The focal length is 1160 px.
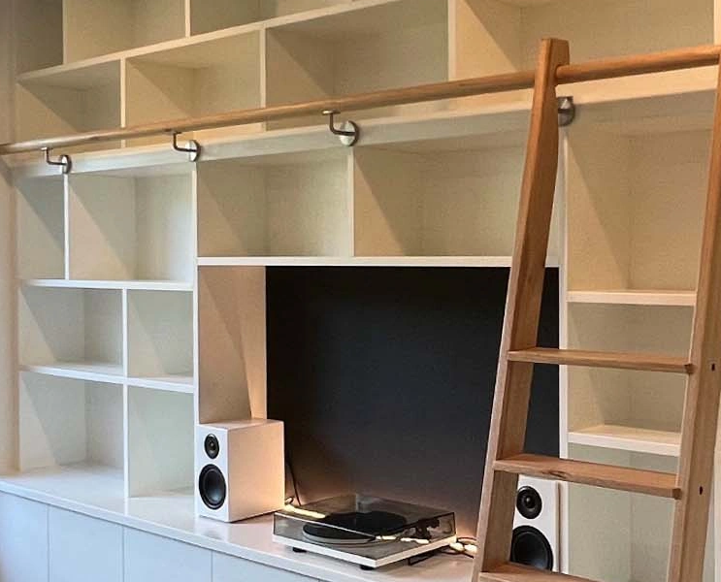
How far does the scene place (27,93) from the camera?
4.28 metres

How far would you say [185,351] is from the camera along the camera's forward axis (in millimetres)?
3999

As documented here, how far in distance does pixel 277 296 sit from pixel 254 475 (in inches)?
22.9

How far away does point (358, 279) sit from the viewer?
343 cm

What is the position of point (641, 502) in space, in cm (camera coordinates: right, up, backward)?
(65, -49, -263)

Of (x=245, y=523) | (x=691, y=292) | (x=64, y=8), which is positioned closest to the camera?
(x=691, y=292)

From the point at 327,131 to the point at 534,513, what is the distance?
115 cm

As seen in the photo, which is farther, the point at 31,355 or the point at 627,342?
the point at 31,355

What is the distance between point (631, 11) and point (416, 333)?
3.41ft

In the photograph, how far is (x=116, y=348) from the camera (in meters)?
4.35

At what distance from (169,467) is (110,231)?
85cm

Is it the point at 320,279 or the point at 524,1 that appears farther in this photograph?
the point at 320,279

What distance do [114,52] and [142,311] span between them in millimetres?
879

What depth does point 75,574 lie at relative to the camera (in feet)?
12.2

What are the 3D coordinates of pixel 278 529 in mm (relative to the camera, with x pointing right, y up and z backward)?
(-215, -631, -3056)

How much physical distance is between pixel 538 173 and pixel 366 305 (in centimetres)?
121

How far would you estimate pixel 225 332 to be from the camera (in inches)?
142

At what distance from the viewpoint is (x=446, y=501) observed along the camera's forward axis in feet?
10.4

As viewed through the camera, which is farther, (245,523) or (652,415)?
(245,523)

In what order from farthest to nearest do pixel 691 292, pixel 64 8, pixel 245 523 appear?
pixel 64 8, pixel 245 523, pixel 691 292

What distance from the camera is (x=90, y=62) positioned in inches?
152

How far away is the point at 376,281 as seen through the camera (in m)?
3.37

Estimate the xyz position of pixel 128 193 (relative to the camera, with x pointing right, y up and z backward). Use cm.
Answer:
(-81, 33, -422)
